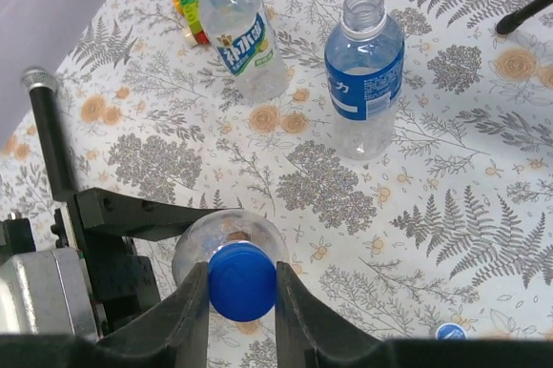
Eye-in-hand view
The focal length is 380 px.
**Starting your eye at the blue cap at (242,281) in the image and moving it to the bottle at (365,46), does your gaze move left or right?**
right

**If the bottle at (365,46) were picked up and set down right beside the blue cap at (242,281), would it have moved mostly away from the camera or toward the camera?**
toward the camera

**Sorting items by how far they are from the camera, farthest first, does the blue cap at (242,281) come after the bottle at (365,46)?**
yes

**Suppose a check flags an error unless the bottle at (365,46) sits left of the gripper from the camera's view. Would the check pass?**
no

